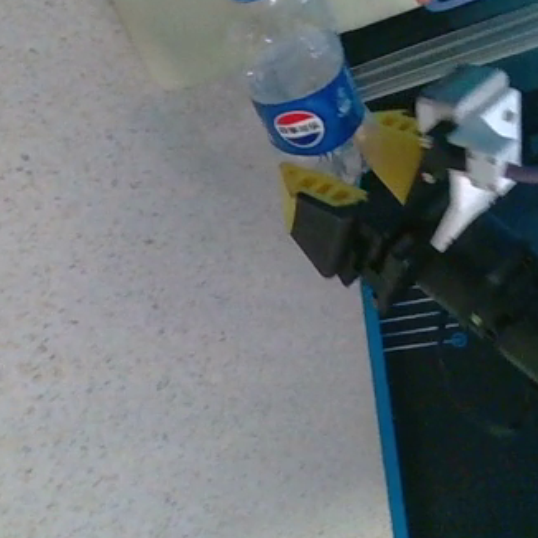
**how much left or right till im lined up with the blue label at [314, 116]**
right 0.9 inches

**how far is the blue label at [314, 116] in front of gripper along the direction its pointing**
approx. 10.5 inches

